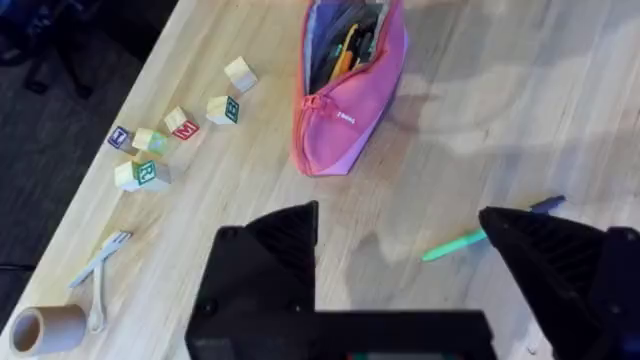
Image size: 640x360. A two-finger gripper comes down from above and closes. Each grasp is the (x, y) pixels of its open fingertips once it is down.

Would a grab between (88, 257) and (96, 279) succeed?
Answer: Yes

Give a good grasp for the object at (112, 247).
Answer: [[98, 240], [116, 267]]

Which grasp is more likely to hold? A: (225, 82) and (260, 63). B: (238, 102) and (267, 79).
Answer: A

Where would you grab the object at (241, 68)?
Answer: [[231, 89], [259, 67]]

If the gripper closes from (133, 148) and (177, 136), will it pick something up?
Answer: No

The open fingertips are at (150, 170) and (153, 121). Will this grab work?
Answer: No

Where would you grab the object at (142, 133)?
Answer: [[151, 162], [157, 127]]

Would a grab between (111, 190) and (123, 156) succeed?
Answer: No

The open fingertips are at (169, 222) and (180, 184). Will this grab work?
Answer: No

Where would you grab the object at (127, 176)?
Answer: [[124, 191], [170, 170]]

